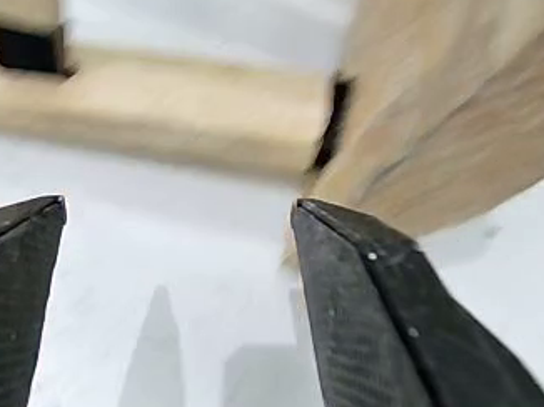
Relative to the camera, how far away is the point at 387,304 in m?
0.066

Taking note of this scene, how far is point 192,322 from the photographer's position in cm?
16.1

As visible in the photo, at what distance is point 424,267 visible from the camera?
0.072 m

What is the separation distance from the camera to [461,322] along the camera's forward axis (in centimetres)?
6.5

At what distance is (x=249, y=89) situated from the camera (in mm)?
186

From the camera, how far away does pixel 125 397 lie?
0.145 metres

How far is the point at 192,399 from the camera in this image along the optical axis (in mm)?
150

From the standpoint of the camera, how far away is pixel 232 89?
0.184 metres

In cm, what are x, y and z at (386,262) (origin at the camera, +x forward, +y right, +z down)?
(7.2, 1.5, 0.8)

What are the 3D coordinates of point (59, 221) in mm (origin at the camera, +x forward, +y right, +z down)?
(95, -42, 4)

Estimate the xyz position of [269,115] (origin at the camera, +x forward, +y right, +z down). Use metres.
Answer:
(0.182, -0.001, -0.032)

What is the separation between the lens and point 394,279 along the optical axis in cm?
7.0
